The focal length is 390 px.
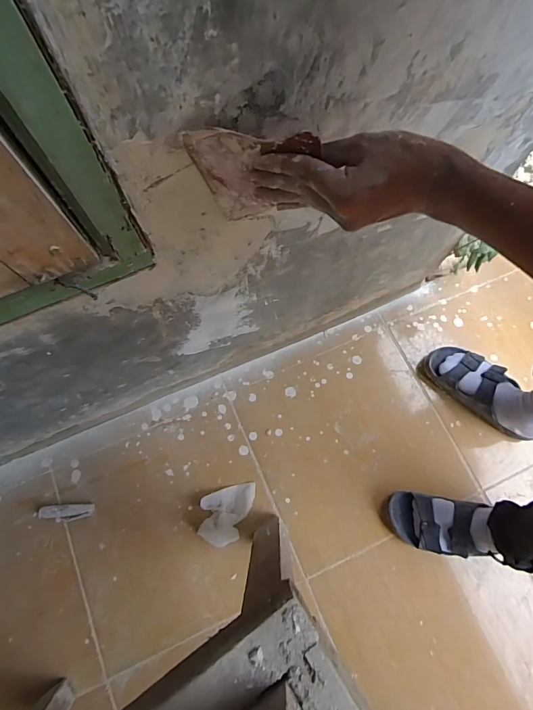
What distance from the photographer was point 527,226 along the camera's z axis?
263mm

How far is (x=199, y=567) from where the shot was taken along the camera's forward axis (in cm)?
75.7

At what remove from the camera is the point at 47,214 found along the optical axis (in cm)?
30.6

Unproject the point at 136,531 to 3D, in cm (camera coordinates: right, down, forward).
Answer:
(-25.7, 35.0, 76.9)

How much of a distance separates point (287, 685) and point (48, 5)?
463 millimetres

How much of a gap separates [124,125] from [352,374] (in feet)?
2.288

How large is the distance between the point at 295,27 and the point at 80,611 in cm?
93.0

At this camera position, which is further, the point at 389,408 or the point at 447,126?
the point at 389,408

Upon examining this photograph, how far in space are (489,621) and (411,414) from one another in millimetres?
399

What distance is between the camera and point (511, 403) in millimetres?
755

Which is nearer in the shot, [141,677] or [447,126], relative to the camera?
[447,126]

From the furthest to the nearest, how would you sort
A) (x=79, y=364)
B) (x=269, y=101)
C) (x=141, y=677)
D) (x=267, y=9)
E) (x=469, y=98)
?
(x=141, y=677), (x=79, y=364), (x=469, y=98), (x=269, y=101), (x=267, y=9)

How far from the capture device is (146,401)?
2.711 ft

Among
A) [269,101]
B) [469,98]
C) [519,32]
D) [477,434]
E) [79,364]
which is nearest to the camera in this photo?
[269,101]

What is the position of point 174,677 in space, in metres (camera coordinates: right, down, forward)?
(-0.078, 0.274, 0.327)

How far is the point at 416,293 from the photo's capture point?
0.928 metres

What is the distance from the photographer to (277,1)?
0.782 ft

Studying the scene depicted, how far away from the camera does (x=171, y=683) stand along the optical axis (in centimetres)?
32.0

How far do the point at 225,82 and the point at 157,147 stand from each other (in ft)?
0.223

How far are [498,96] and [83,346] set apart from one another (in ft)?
1.857

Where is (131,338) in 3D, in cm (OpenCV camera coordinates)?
(-19.3, -2.4, 55.5)

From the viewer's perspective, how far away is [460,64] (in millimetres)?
346

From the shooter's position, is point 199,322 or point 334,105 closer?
point 334,105
